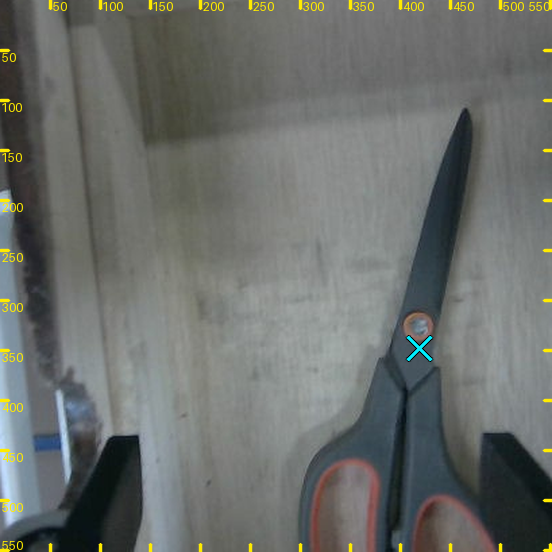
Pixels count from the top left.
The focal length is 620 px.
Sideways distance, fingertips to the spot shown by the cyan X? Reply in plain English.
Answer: Compared with the fingertips, the spot shown by the cyan X sits off to the side by 47mm to the right.
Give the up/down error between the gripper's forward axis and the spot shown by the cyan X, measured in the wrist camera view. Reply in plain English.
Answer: The tool-frame vertical offset from the gripper line to the spot shown by the cyan X comes out to 6mm up.
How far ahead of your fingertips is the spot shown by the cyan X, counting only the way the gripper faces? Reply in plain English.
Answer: In the gripper's forward direction, the gap from the tips to the spot shown by the cyan X measures 72mm.
